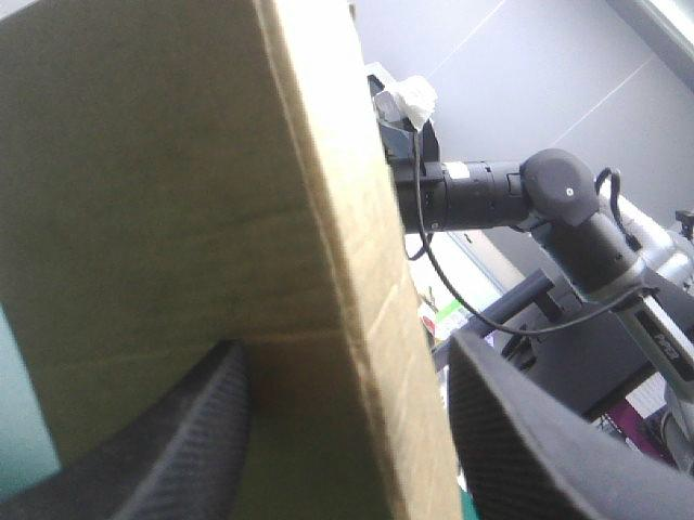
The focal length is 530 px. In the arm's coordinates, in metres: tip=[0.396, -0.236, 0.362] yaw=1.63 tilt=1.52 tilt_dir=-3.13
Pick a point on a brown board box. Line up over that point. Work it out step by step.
Brown board box: at (196, 194)
Where the gripper would land: (349, 374)
Error right in the image ≈ -0.051 m
Error up in the image ≈ 0.009 m
Image right, in the arm's axes = (cos(yaw), sin(yaw)) = (cos(1.63), sin(1.63)) = (-0.059, 0.998)
Image up, in the arm's axes = (-sin(yaw), cos(yaw)) = (-0.998, -0.059)
Move = error right × image right + error up × image up = -0.051 × (-0.059, 0.998) + 0.009 × (-0.998, -0.059) = (-0.006, -0.051) m
New position = tip + move = (0.396, -0.236) + (-0.006, -0.051) = (0.390, -0.287) m
Distance to move = √((-0.006)² + (-0.051)²) = 0.051 m
Lined up before moving (within 0.02 m)? 0.051 ≥ 0.02, so no
